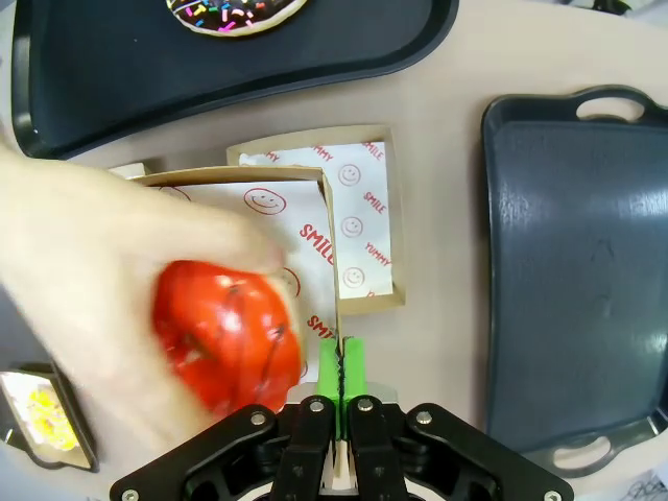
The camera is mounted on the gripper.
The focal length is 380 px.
distance camera the red donut at pixel (224, 334)
(in mm) Digits only. Answer: 151
distance camera the point at (104, 94)
(in mm) Digits only. Answer: 294
distance camera the point at (341, 28)
(in mm) Digits only. Answer: 270
distance camera the point at (194, 16)
(in mm) Digits only. Answer: 261
distance camera the point at (486, 350)
(in mm) Digits only. Answer: 329
distance camera the point at (124, 88)
(in mm) Digits only. Answer: 292
is the camera less than 100 millimetres away from the point at (447, 356) Answer: No.
